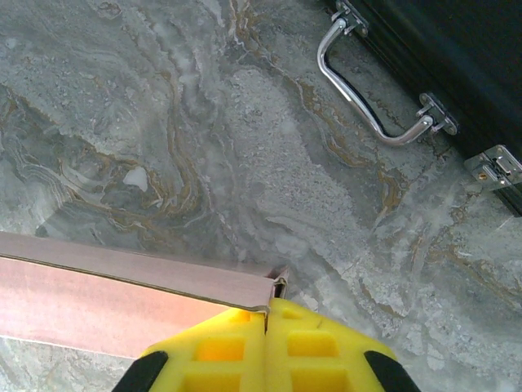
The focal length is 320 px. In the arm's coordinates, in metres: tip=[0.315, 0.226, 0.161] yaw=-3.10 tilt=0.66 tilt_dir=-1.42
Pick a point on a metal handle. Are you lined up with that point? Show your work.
Metal handle: pixel (339, 26)
Going straight down, the gripper lands at: (281, 286)
Error right in the image ~ 0.050 m
Error up in the image ~ 0.185 m
Image right, in the arm's axes = (cos(yaw), sin(yaw)) = (cos(-3.10), sin(-3.10)) = (-0.999, -0.042)
Image up, in the arm's axes = (-sin(yaw), cos(yaw)) = (0.042, -0.999)
Move = error right * image right + error up * image up = 0.050 * (-0.999, -0.042) + 0.185 * (0.042, -0.999) = (-0.042, -0.187) m
New position = tip + move = (0.315, 0.226) + (-0.042, -0.187) = (0.273, 0.039) m
Distance to move = sqrt((-0.042)**2 + (-0.187)**2) = 0.192 m
Lined up (within 0.02 m)? 0.192 >= 0.02, so no
